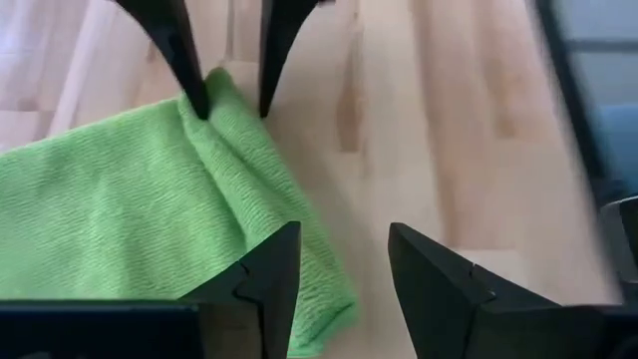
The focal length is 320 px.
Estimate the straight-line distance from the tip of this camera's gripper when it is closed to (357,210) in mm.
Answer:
72

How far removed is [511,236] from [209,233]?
0.169 metres

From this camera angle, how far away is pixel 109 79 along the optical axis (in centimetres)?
19.7

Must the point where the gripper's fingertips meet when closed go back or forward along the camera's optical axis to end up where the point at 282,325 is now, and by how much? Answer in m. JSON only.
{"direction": "back", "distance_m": 0.033}

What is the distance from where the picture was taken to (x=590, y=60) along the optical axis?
0.233 metres

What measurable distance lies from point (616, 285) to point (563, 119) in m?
0.106

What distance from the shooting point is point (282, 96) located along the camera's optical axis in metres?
0.201

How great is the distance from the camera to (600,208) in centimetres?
18.6

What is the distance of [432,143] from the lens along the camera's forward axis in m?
0.200

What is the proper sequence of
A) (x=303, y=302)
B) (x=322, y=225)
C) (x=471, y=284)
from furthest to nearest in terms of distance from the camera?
(x=322, y=225) > (x=303, y=302) > (x=471, y=284)

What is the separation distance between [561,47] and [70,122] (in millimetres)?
332

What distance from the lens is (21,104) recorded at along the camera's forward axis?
7.35 inches

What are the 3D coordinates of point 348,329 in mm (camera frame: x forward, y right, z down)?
(160, 13, 73)

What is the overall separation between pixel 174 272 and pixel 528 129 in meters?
0.229

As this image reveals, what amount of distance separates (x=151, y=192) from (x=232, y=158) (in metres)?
0.050

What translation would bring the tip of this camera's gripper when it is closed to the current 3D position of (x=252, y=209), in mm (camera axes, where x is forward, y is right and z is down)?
(46, -43, -6)

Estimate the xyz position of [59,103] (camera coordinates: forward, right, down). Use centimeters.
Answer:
(18.9, -15.6, -4.7)

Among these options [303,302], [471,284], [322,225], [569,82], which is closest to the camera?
[471,284]

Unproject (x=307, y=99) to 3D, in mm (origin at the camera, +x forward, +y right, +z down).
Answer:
(202, -9, -52)

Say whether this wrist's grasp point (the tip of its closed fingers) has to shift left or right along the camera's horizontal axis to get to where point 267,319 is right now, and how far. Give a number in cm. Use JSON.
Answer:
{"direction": "left", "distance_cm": 2.0}

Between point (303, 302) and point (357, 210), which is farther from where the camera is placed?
point (357, 210)

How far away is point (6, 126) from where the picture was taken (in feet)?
0.596

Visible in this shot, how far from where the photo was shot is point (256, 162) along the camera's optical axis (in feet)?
0.548

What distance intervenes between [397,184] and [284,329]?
12.7 cm

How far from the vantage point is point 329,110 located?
0.658 ft

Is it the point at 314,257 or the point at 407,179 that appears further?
the point at 407,179

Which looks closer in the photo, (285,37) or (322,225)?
(285,37)
